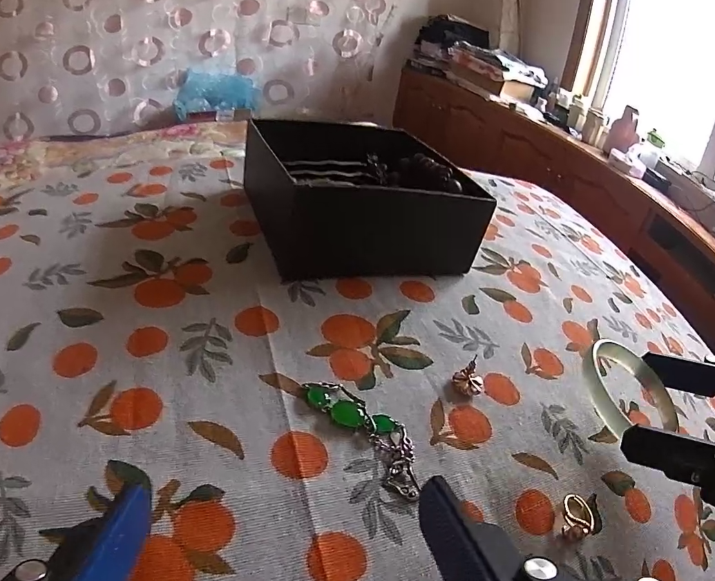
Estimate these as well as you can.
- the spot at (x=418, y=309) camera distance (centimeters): 23.5
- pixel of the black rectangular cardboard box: (x=367, y=215)
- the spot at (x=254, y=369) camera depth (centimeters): 17.4
